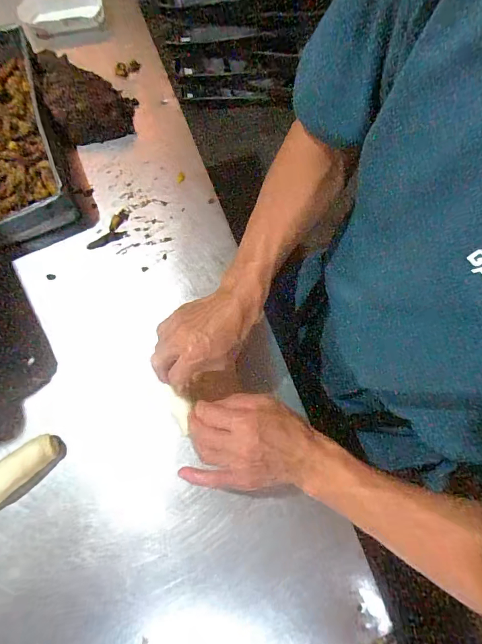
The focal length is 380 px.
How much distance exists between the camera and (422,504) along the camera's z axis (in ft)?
1.120

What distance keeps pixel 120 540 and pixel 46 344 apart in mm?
255

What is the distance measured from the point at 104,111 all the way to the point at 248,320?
458 millimetres

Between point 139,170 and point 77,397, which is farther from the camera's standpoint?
point 139,170

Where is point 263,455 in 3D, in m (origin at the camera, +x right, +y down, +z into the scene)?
(0.022, 0.127, 0.385)

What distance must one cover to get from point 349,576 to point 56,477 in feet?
1.161

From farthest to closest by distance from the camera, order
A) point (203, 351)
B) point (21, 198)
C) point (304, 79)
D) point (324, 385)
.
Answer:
1. point (21, 198)
2. point (324, 385)
3. point (203, 351)
4. point (304, 79)

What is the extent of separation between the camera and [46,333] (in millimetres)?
515

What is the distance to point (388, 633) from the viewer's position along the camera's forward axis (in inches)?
17.21

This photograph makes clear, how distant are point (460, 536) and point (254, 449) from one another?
175 mm

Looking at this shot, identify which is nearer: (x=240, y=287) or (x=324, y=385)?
(x=240, y=287)

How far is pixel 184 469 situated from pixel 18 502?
224 millimetres

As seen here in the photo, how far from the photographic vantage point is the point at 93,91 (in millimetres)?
590

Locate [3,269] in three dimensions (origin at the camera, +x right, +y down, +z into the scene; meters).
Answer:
(-0.338, -0.077, 0.534)

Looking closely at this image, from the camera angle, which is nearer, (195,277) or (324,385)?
(324,385)

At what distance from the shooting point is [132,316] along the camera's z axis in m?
0.521

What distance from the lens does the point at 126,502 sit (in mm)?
466

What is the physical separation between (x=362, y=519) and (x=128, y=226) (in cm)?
46.1

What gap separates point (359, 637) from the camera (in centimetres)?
43.6

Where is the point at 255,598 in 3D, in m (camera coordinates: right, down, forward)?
(0.016, 0.299, 0.451)

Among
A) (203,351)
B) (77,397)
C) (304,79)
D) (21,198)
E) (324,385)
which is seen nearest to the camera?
(304,79)

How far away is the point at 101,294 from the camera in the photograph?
0.529 m

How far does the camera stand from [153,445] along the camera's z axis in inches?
18.72
